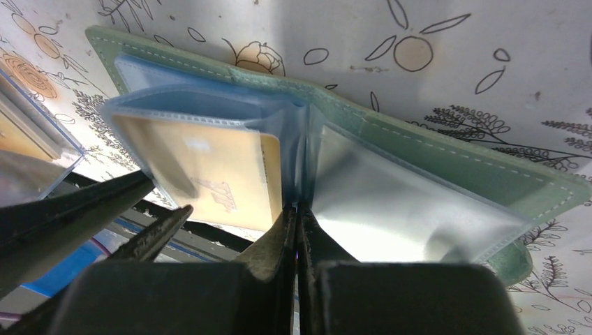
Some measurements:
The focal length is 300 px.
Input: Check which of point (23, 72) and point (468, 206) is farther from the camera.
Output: point (23, 72)
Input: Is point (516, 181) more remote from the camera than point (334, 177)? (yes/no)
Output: no
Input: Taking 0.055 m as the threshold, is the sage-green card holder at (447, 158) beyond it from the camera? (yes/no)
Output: yes
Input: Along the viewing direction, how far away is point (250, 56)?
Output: 0.092 m
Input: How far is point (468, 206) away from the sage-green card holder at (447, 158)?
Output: 0.018 m
